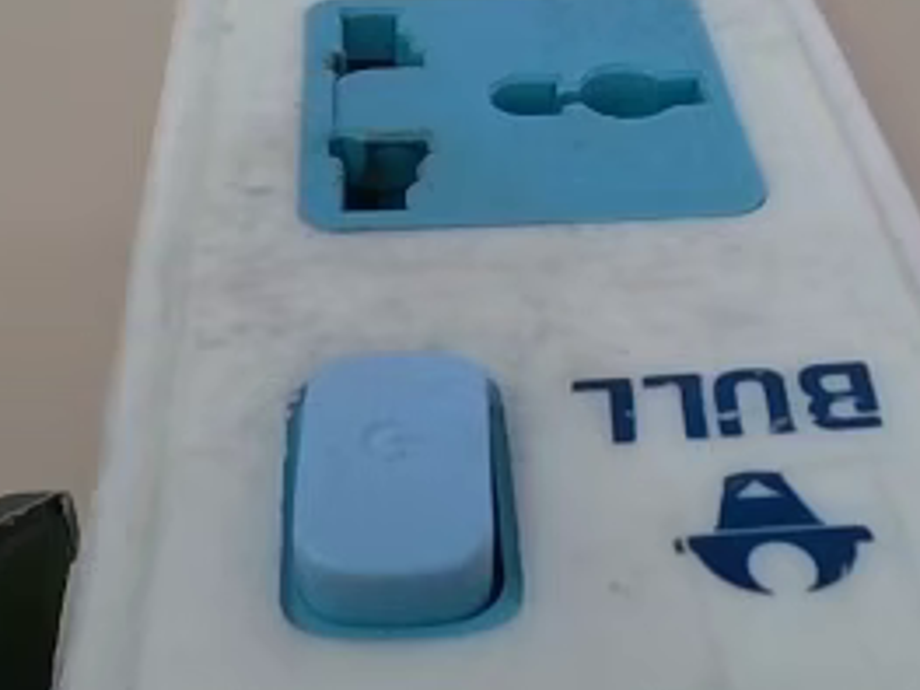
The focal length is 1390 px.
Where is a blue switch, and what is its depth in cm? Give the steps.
Location: (400, 499)
Edges: (288, 493), (501, 493)
Size in pixels = 501 - 288 = 213 px
Physical size: about 1.1 cm
Depth = focal length * physical size / size in pixels = 1390 * 1.1 / 213 = 7.2 cm
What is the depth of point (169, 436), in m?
0.080
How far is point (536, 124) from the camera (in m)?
0.099
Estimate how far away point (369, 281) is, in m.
0.086
